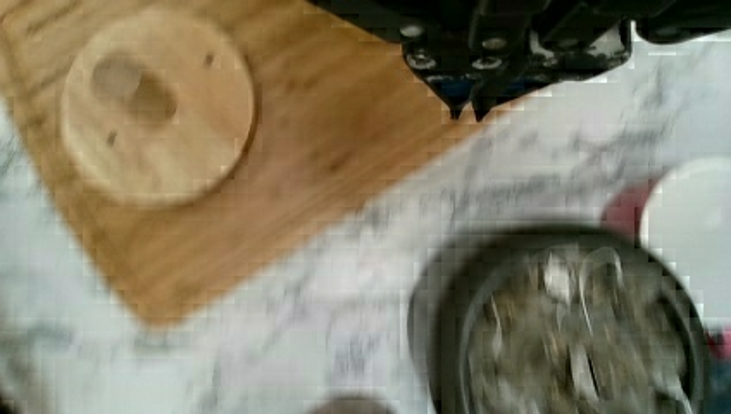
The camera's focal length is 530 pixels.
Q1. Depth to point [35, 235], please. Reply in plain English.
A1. 42.7 centimetres or so.

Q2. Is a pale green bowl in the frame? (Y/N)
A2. N

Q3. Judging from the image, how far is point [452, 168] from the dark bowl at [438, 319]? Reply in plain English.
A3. Straight line: 16.6 centimetres.

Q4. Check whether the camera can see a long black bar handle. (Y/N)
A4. N

